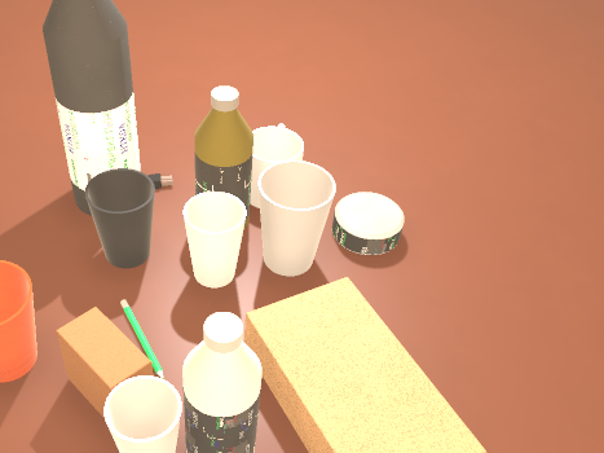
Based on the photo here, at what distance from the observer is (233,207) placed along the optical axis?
772mm

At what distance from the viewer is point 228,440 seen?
0.572 metres

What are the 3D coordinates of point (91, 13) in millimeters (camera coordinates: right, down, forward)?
(-211, -212, 699)

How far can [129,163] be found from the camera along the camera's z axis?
0.829 meters

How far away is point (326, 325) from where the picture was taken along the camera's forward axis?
697 mm

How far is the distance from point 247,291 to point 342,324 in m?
0.141

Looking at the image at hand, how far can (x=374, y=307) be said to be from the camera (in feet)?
2.611

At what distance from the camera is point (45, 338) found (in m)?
0.716

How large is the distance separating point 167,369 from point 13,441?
16.5 cm

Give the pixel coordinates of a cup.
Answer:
[123,227]

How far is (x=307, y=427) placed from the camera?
2.088ft

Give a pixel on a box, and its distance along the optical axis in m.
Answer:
[98, 356], 0.611 m

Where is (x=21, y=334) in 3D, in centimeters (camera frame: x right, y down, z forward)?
(-26.7, 10.2, 63.4)

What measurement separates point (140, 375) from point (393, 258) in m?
0.377

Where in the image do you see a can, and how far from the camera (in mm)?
(367, 223), 847 mm

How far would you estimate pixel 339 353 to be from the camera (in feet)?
2.205
